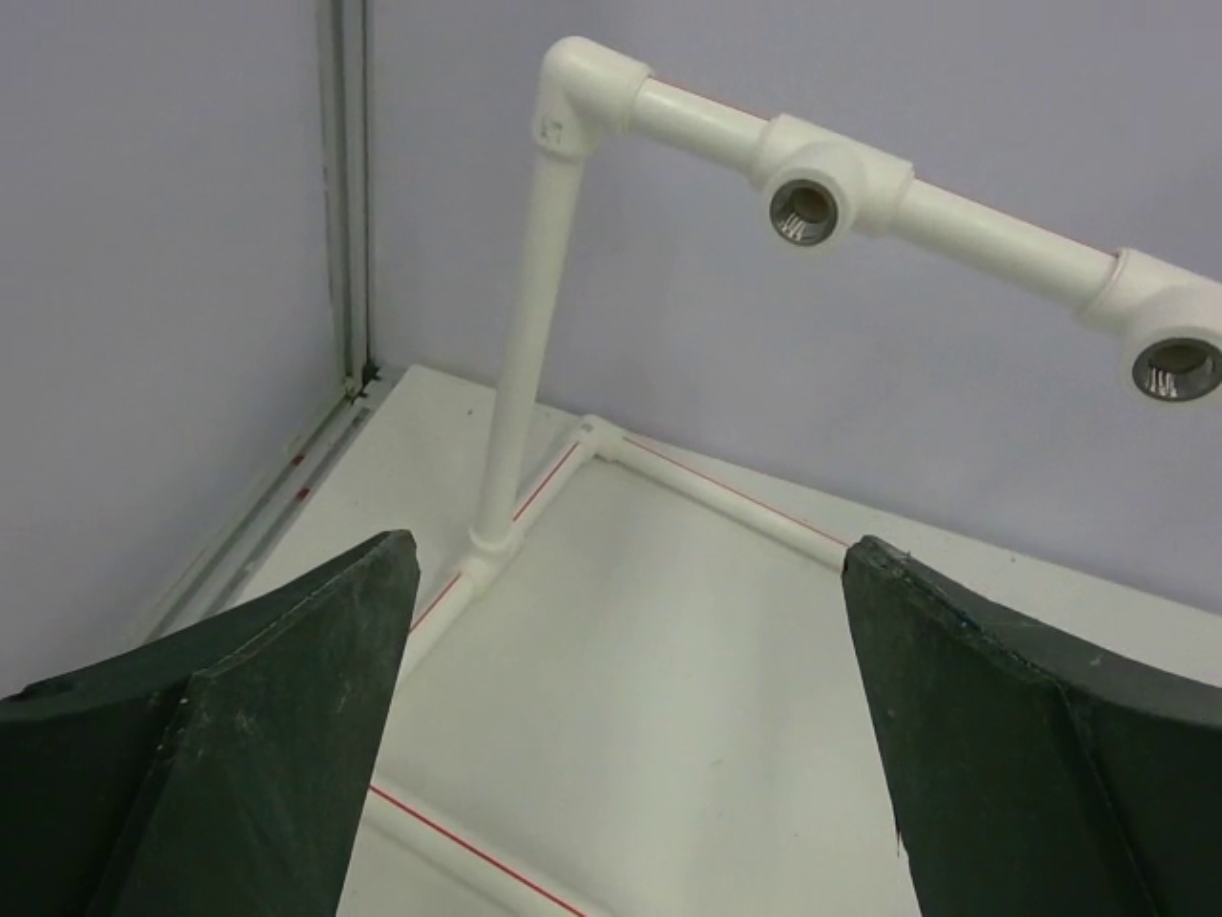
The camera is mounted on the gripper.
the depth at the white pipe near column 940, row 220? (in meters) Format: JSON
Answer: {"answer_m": 0.305}
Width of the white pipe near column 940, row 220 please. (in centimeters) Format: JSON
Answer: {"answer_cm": 2.3}
